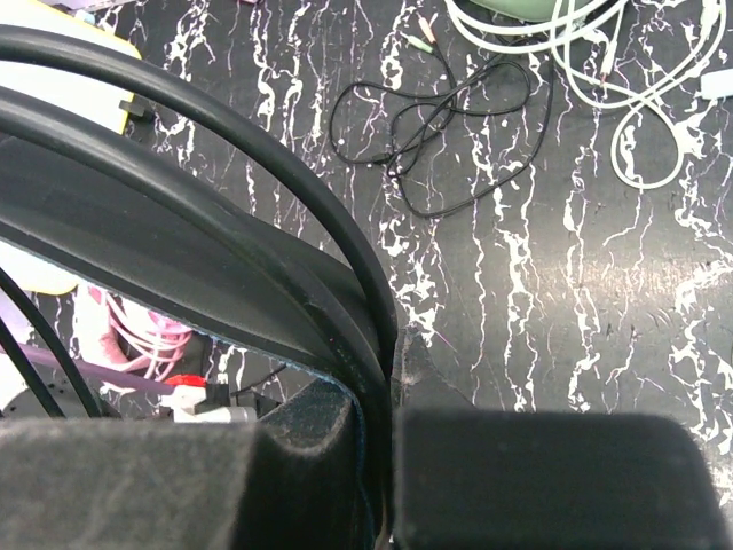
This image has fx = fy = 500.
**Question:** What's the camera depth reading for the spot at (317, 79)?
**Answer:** It's about 61.1 cm away.

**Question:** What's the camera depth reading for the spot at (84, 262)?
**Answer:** It's about 9.1 cm away.

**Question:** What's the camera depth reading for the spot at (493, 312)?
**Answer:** It's about 48.9 cm away.

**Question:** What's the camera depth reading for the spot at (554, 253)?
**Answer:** It's about 47.1 cm away.

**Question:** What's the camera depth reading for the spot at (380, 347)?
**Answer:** It's about 11.8 cm away.

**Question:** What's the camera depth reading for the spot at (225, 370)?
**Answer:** It's about 61.6 cm away.

